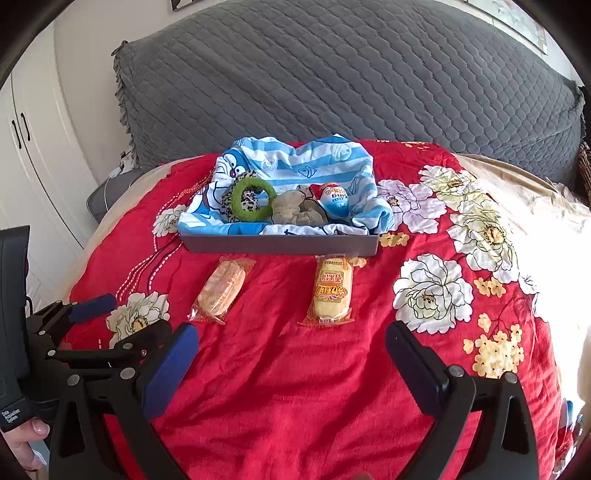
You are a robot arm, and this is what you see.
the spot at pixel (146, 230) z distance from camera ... 402 millimeters
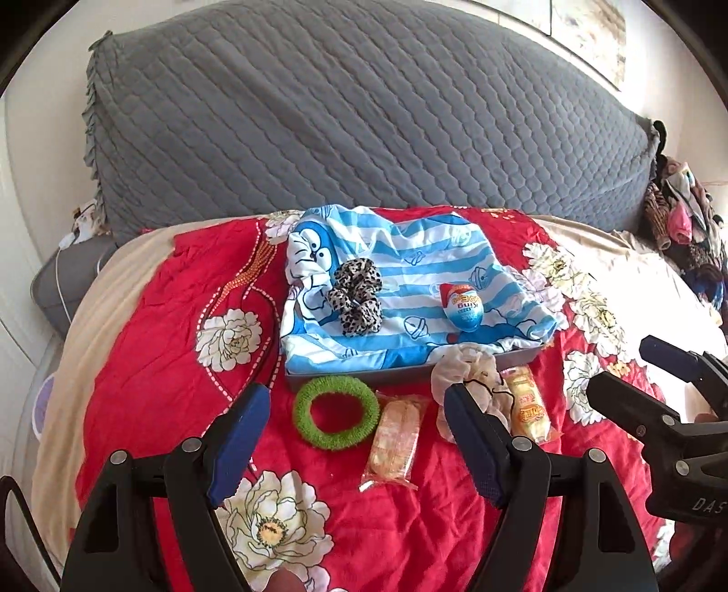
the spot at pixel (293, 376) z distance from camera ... 264 millimeters
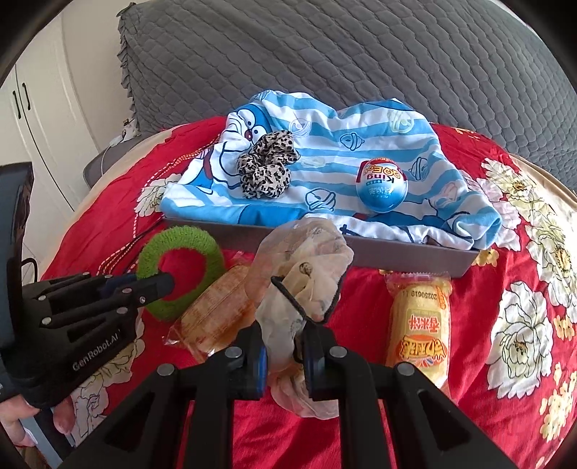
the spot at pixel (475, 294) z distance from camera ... 134 millimeters
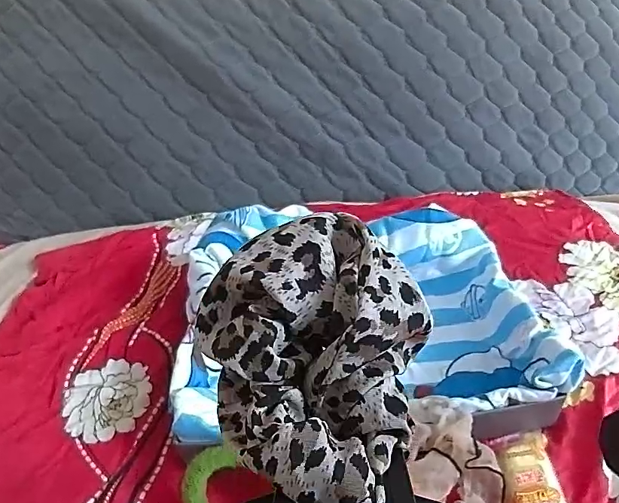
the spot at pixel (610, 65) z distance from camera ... 682 millimeters
